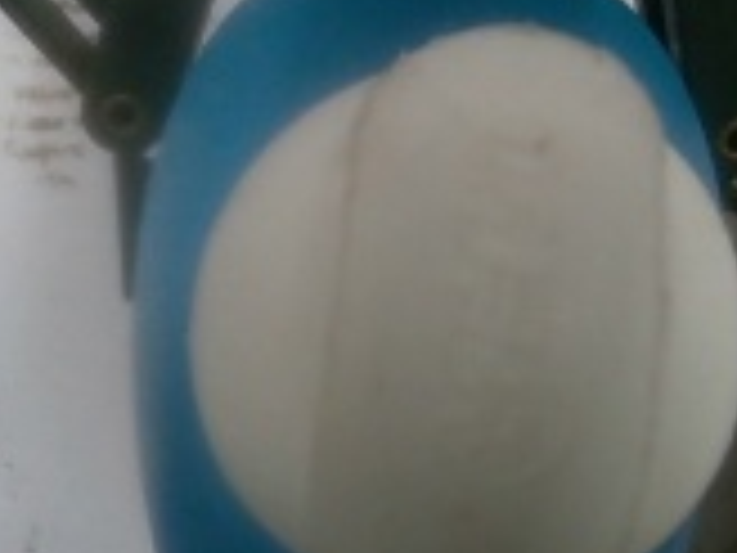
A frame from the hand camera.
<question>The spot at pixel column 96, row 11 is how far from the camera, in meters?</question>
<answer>0.093 m.</answer>
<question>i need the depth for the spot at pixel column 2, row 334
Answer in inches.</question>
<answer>14.0 in.</answer>
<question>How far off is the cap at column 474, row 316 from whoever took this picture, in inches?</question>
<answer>1.9 in.</answer>
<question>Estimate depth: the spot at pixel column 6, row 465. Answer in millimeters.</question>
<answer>353 mm.</answer>
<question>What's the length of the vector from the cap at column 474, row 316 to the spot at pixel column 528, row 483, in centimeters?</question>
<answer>1.0 cm.</answer>
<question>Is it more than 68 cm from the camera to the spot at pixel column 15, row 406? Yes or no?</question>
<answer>No.</answer>
